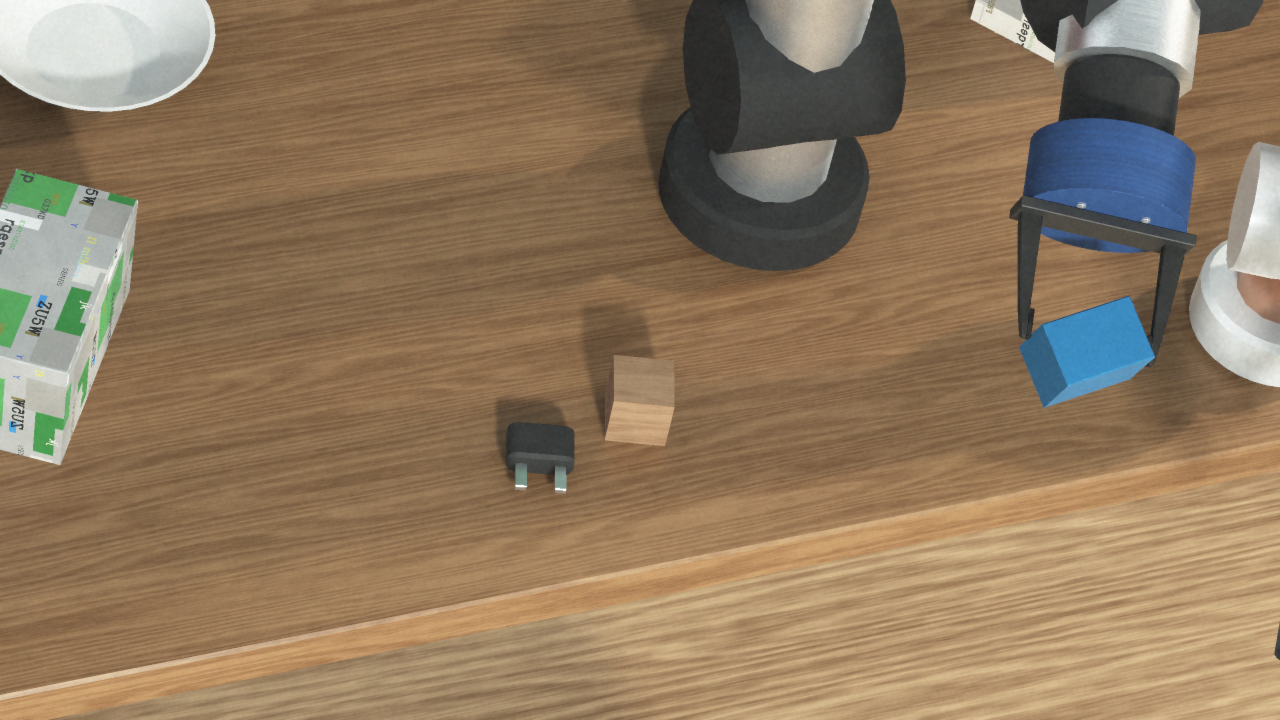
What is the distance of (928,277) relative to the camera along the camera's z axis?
246.6 cm

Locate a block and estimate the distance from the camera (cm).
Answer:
(639, 400), 232.1 cm

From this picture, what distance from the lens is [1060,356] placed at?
6.719 feet

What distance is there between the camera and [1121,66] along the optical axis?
209.2 cm

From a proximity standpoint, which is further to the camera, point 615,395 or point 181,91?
point 181,91

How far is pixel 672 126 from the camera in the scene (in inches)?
97.29

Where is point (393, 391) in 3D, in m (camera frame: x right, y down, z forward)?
(-0.138, 0.018, 2.343)

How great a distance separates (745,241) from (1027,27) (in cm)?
28.3

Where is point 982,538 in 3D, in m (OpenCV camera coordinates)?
(0.258, 0.135, 3.145)

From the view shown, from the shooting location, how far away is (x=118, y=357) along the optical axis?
232.8 centimetres

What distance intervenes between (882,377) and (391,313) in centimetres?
28.5

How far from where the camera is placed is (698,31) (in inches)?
94.36

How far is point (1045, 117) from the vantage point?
2.571m

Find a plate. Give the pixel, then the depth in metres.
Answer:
[104, 50], 2.478 metres

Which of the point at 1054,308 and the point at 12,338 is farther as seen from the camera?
the point at 1054,308

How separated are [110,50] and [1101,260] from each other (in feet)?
1.982

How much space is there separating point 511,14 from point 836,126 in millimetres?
269

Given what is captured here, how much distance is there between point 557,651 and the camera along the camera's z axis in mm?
3012
